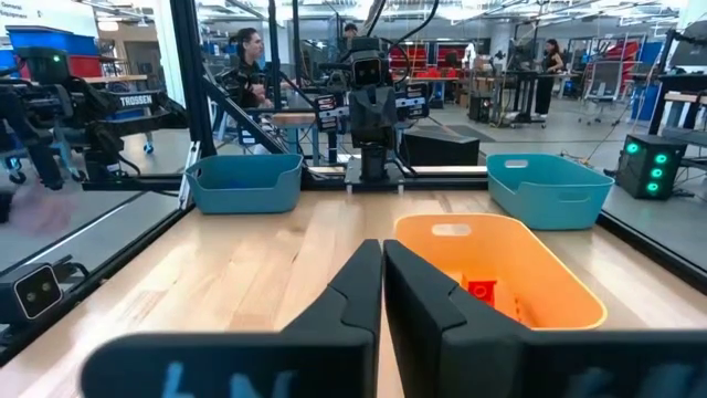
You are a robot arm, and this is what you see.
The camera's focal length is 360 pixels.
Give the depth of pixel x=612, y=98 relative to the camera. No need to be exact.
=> 5.0m.
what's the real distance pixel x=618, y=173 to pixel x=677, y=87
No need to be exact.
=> 1.0m.
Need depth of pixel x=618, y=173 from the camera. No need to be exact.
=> 3.6m.
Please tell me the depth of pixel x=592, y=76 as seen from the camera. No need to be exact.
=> 5.0m.
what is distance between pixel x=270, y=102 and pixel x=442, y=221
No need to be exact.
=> 2.1m.
